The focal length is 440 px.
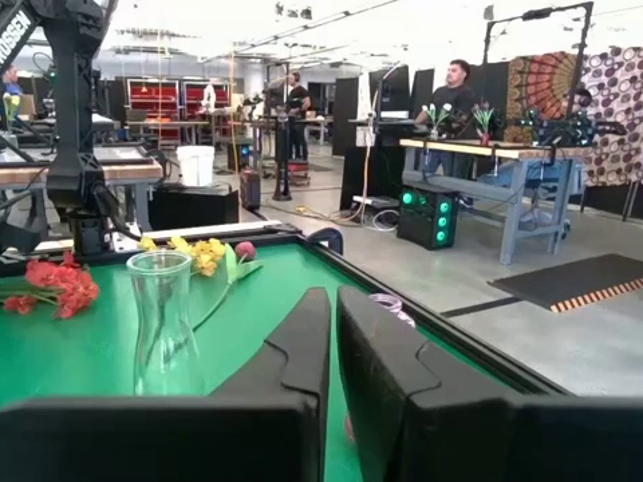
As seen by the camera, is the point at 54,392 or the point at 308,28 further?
the point at 308,28

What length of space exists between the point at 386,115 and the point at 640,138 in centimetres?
231.1

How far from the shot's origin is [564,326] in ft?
7.753

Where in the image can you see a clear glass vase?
(164,322)

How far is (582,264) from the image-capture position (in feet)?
10.932

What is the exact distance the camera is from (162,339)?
0.319 meters

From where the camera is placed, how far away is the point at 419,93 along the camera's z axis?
4.019 metres

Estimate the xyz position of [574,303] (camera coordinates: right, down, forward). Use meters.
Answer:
(1.462, 0.363, 2.647)

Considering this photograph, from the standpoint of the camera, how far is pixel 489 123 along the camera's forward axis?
348.1 cm

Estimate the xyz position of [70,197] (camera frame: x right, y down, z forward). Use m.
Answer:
(-0.385, -0.067, 0.628)

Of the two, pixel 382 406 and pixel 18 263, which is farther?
pixel 18 263

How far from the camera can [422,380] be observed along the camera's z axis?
0.208 feet

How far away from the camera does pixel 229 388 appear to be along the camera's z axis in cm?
6.0

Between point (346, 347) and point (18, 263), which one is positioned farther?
point (18, 263)

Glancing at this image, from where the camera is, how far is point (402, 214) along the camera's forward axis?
3.853 m

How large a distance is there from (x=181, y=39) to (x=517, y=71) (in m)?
3.571

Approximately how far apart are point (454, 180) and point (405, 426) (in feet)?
12.044

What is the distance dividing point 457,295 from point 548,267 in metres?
0.970
